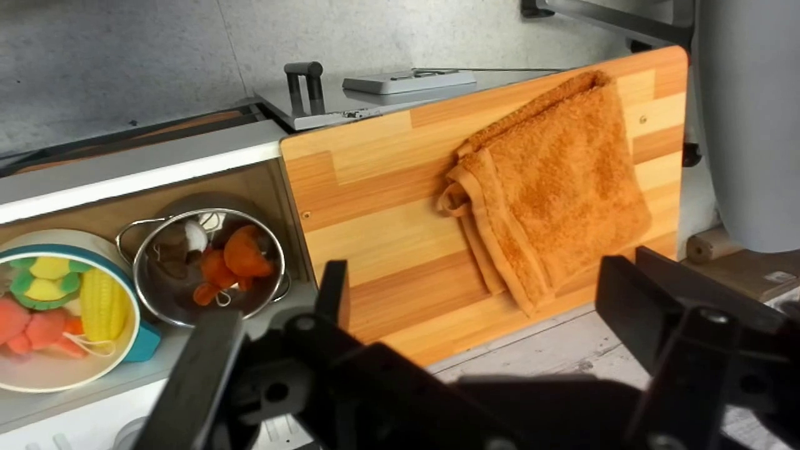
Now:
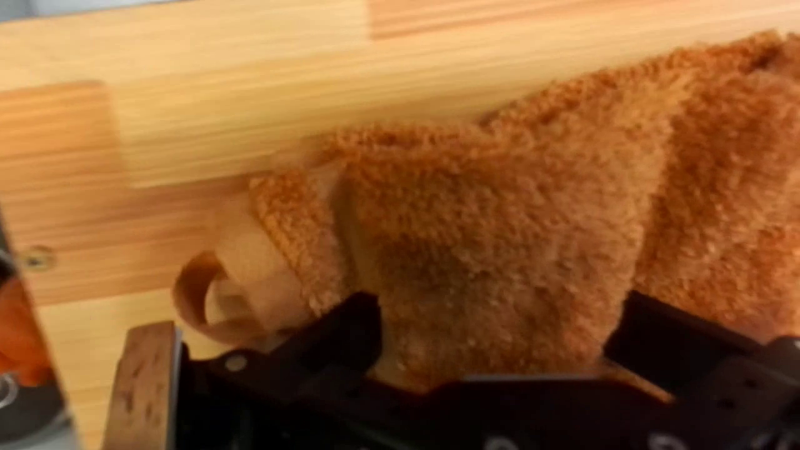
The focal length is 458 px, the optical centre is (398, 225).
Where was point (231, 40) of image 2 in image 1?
[370, 132]
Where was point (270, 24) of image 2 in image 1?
[382, 126]
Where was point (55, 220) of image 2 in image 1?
[312, 200]
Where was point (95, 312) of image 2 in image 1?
[323, 232]
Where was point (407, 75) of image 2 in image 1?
[424, 137]
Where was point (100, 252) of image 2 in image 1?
[326, 210]
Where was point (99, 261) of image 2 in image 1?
[325, 213]
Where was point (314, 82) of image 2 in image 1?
[396, 142]
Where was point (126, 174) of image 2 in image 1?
[336, 181]
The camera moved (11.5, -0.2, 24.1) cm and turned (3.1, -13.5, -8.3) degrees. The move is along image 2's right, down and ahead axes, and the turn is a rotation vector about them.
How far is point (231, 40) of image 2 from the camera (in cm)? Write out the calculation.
Match in image 1: (370, 132)
Lens distortion: small
With the camera's turn undone = (370, 132) rotated by (-3.1, 13.5, 8.3) degrees = (490, 161)
Shift in x = 490 − 231 = 259 px
Pixels from centre = 490 − 398 = 92 px
Depth = (focal length × move right − pixels from centre × move ahead) / shift = (458 × 11.5 − 92 × 24.1) / 259 = (5267 − 2217.2) / 259 = 3049.8 / 259 = 11.8 cm
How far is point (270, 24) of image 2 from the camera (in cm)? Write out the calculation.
Match in image 1: (382, 126)
Lens distortion: small
With the camera's turn undone = (382, 126) rotated by (-3.1, 13.5, 8.3) degrees = (503, 156)
Shift in x = 503 − 270 = 233 px
Pixels from centre = 503 − 398 = 105 px
Depth = (focal length × move right − pixels from centre × move ahead) / shift = (458 × 11.5 − 105 × 24.1) / 233 = (5267 − 2530.5) / 233 = 2736.5 / 233 = 11.7 cm
